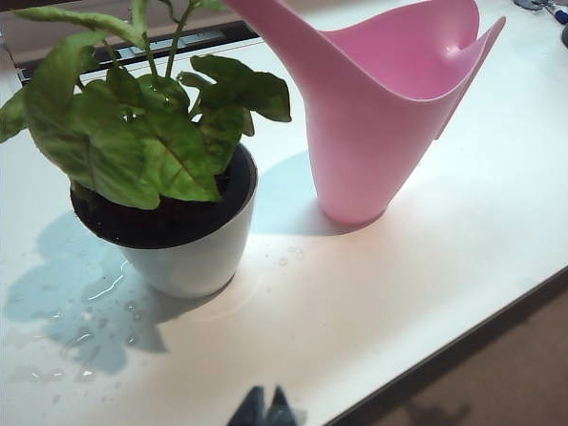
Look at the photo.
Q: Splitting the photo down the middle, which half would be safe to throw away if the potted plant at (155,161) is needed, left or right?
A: Right
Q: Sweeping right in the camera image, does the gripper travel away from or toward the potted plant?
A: Away from
